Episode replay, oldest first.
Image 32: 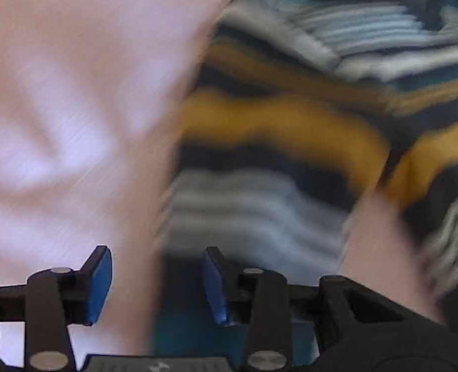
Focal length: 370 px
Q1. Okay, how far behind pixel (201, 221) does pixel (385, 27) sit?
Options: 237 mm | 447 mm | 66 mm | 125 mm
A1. 125 mm

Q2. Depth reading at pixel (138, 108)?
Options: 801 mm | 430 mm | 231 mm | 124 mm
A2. 231 mm

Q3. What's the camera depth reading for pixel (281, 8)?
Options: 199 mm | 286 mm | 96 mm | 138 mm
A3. 286 mm

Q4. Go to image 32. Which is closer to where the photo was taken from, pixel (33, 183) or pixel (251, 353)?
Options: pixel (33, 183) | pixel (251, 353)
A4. pixel (251, 353)

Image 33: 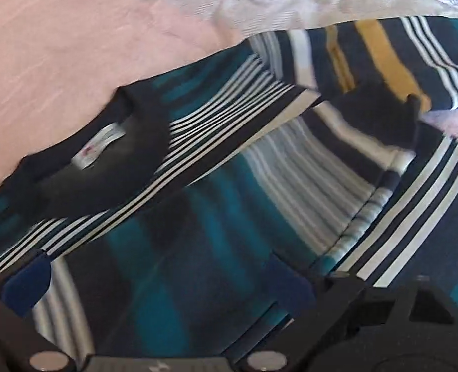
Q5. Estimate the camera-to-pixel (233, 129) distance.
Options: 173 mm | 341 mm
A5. 341 mm

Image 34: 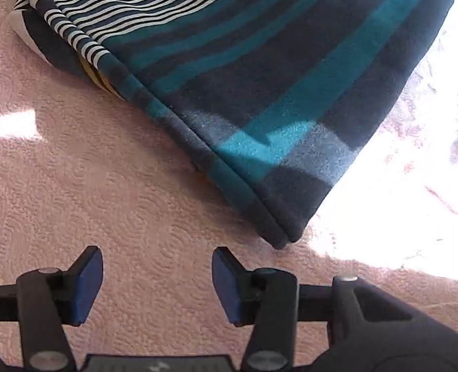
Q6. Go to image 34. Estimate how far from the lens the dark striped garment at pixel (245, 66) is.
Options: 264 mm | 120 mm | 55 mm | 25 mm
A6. 264 mm

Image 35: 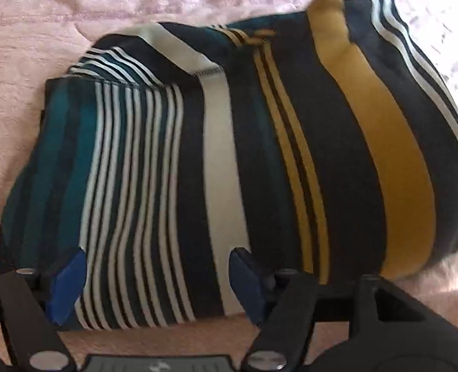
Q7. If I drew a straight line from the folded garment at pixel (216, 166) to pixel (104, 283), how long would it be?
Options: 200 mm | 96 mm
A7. 96 mm

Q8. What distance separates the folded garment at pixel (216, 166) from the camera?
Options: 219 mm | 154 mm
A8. 219 mm

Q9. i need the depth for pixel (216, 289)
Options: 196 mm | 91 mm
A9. 196 mm

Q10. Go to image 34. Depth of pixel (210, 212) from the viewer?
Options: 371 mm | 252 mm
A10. 252 mm

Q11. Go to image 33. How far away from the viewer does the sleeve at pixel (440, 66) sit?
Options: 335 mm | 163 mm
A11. 335 mm

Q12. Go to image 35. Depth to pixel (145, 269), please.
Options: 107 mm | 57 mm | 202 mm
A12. 202 mm

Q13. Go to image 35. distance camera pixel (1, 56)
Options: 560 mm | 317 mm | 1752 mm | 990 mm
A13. 317 mm

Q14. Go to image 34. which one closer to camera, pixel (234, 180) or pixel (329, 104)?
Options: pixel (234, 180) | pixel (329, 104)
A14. pixel (234, 180)

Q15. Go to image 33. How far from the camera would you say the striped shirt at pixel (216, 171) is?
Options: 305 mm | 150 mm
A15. 305 mm

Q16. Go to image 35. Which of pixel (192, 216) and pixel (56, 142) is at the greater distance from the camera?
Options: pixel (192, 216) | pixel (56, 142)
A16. pixel (56, 142)

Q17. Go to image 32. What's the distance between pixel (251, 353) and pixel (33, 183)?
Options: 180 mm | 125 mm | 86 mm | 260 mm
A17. 180 mm

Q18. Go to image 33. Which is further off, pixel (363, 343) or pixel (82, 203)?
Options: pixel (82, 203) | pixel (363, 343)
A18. pixel (82, 203)

